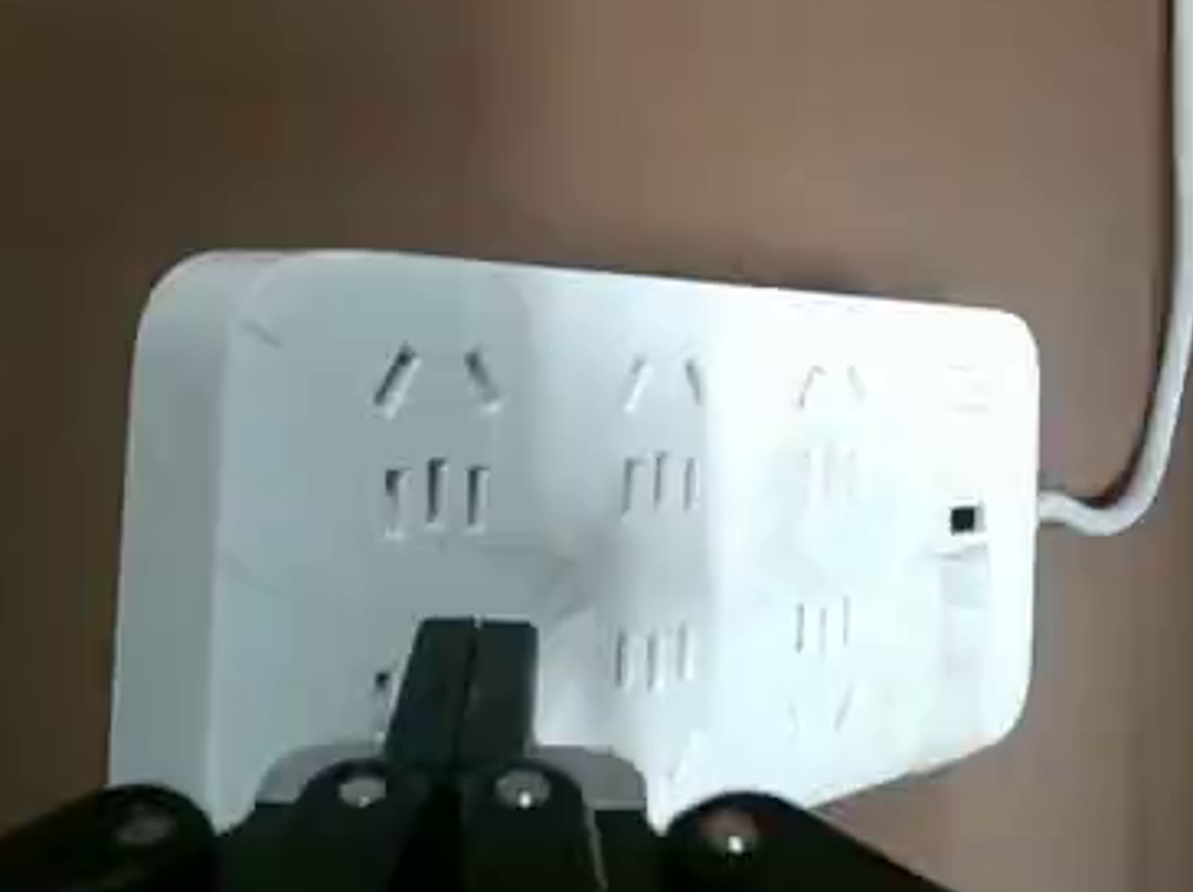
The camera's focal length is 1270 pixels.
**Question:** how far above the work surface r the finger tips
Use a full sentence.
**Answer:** The tool tip's height over the work surface is 3.5 cm.

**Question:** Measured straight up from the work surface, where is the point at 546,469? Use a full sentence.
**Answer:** Relative to the work surface, the height of the point at 546,469 is 3.1 cm.

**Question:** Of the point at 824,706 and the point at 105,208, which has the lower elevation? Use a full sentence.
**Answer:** The one that's lower is the point at 105,208.

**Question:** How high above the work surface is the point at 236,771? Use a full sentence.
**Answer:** The point at 236,771 is 3.0 cm above the work surface.

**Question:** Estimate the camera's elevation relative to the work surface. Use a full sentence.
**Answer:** The camera is 15.8 cm above the work surface.

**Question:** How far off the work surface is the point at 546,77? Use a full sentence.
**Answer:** Relative to the work surface, the height of the point at 546,77 is 0.0 cm.

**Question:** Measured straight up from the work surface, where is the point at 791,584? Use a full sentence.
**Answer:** Measured up from the work surface, the point at 791,584 is at 3.1 cm.

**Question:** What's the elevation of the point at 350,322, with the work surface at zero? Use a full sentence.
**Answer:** Measured up from the work surface, the point at 350,322 is at 3.1 cm.

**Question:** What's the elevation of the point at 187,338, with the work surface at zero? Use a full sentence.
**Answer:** Measured up from the work surface, the point at 187,338 is at 1.9 cm.

